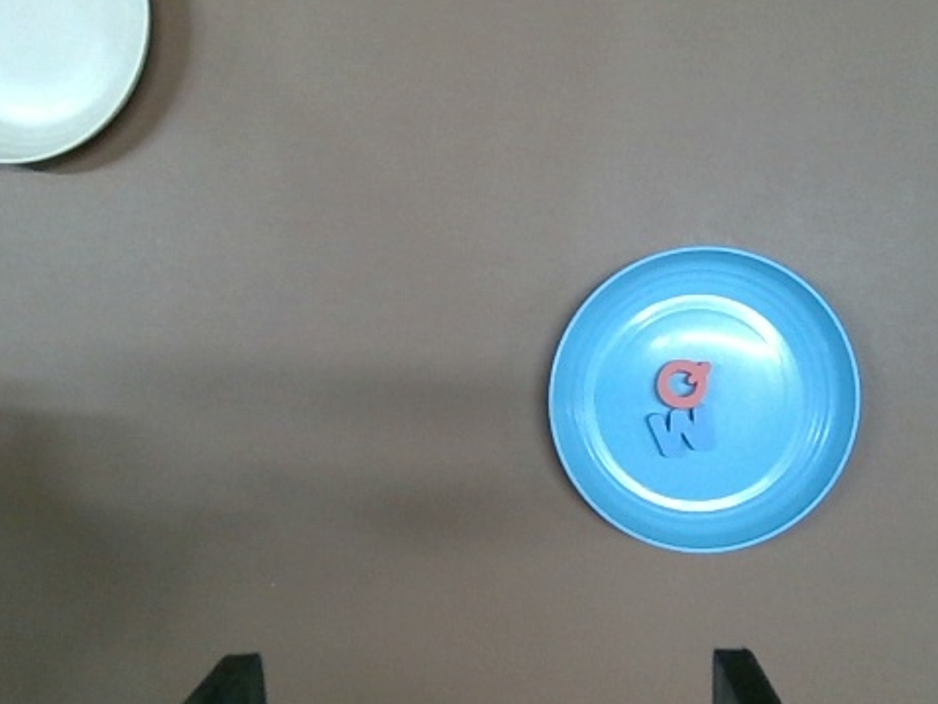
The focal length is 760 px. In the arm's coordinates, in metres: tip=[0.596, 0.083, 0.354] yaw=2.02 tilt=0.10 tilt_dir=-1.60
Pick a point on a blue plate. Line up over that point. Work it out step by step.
Blue plate: pixel (704, 382)
Going straight down, the gripper lands at: (568, 440)
Error right in the image ≈ 0.090 m
Error up in the image ≈ 0.037 m
Image right, in the arm's axes = (cos(yaw), sin(yaw)) = (cos(2.02), sin(2.02)) = (-0.434, 0.901)
Image up, in the arm's axes = (-sin(yaw), cos(yaw)) = (-0.901, -0.434)
Move = error right × image right + error up × image up = 0.090 × (-0.434, 0.901) + 0.037 × (-0.901, -0.434) = (-0.072, 0.065) m
New position = tip + move = (0.596, 0.083) + (-0.072, 0.065) = (0.524, 0.148) m
Length of the move = √((-0.072)² + 0.065²) = 0.097 m
Lined up to begin with (within 0.02 m)? 0.097 ≥ 0.02, so no
